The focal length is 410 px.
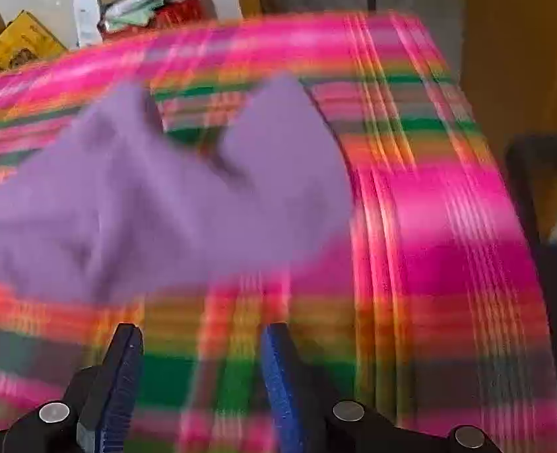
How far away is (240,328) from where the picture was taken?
0.20m

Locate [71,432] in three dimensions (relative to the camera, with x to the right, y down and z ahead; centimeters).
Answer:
(-4.0, 4.2, 6.6)

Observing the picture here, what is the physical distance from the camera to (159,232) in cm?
22.4

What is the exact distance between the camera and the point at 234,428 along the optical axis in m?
0.17

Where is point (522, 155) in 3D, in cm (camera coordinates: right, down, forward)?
(32.6, -9.1, 46.3)

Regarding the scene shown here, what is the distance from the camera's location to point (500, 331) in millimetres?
186

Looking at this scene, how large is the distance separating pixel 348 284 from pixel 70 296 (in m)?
0.16

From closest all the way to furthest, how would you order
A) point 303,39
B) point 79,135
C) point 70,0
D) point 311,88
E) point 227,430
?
point 227,430
point 79,135
point 311,88
point 303,39
point 70,0

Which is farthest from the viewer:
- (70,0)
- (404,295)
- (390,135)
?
(70,0)

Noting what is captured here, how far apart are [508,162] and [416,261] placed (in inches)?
14.38

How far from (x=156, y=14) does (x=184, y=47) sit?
682 mm

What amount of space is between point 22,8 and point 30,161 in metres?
1.42

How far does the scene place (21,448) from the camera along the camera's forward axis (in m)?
0.06

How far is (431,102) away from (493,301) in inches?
7.53

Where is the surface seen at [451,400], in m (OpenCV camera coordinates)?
(0.084, 0.079, 0.167)

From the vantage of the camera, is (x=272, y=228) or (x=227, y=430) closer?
(x=227, y=430)

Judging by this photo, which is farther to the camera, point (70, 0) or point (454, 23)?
point (454, 23)

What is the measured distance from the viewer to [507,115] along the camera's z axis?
3.193ft

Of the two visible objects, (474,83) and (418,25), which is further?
(474,83)

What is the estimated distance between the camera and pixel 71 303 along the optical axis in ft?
0.73

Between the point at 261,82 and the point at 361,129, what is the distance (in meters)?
0.12

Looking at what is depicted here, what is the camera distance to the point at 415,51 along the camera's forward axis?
39.0 cm

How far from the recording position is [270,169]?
24.8 centimetres
